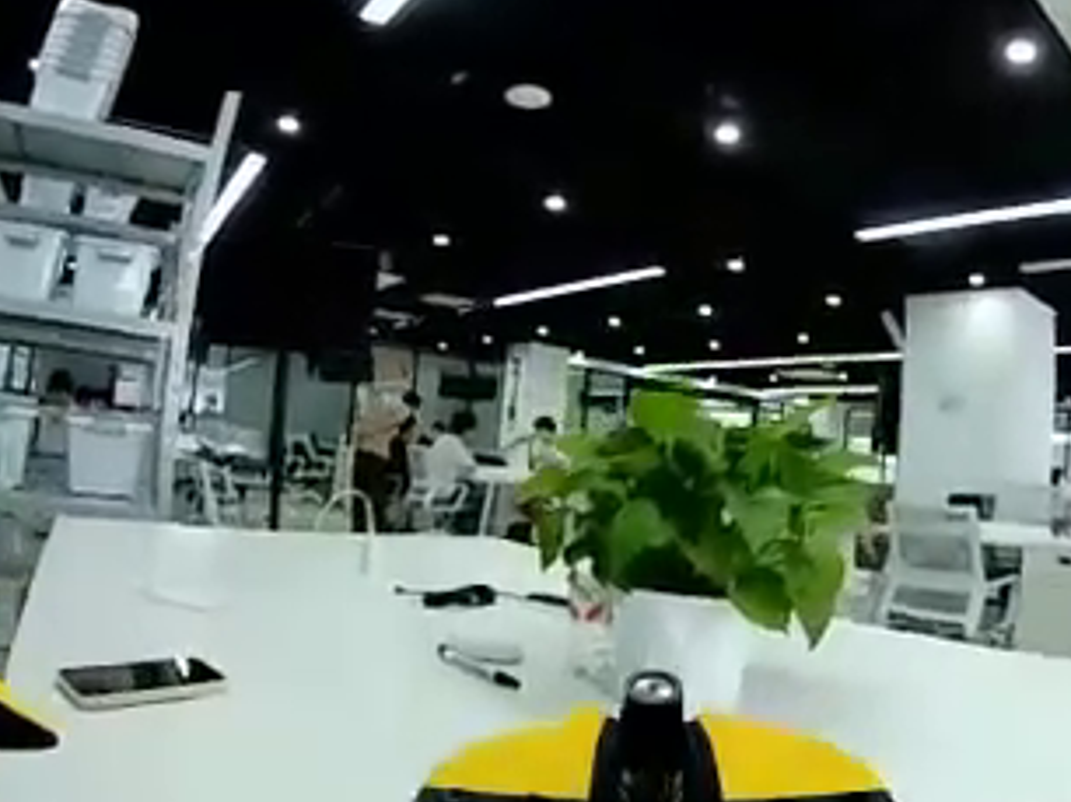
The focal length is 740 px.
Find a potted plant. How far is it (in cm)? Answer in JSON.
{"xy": [715, 530], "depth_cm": 66.0}
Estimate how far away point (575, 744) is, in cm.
9.3
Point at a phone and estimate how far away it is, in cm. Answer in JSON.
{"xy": [162, 677], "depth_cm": 53.7}
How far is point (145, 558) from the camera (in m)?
1.03
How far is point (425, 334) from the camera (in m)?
5.28
